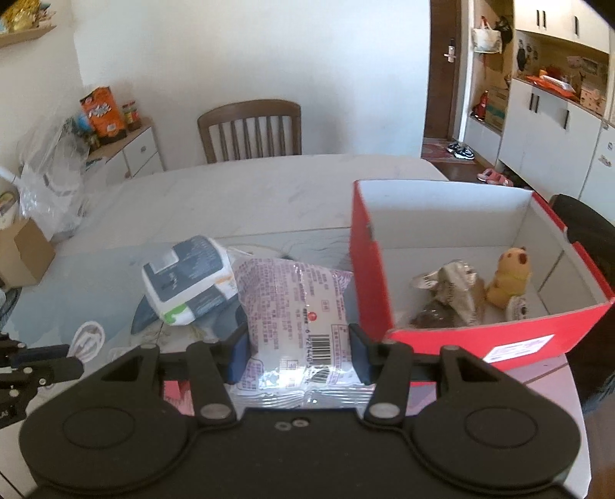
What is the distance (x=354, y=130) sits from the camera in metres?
1.212

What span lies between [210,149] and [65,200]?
78.3 cm

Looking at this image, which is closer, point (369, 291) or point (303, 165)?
point (369, 291)

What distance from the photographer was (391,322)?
7.10 inches

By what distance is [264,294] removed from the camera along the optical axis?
0.136 meters

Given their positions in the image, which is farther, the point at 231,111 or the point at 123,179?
the point at 231,111

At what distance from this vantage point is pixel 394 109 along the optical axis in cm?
113.6

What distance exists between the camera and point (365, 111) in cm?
114.6

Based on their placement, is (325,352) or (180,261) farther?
(180,261)

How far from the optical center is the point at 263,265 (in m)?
0.146

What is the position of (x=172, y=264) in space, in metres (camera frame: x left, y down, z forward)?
(0.149, 0.002, 0.305)

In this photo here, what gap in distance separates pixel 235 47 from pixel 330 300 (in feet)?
4.051

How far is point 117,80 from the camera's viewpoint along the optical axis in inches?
36.32

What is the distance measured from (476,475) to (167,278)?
1.063 feet

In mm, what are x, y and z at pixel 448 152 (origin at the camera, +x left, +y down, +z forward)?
(-1495, -1129, 2496)

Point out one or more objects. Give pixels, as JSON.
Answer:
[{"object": "red box", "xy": [461, 341]}]

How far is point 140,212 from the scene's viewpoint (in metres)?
0.524
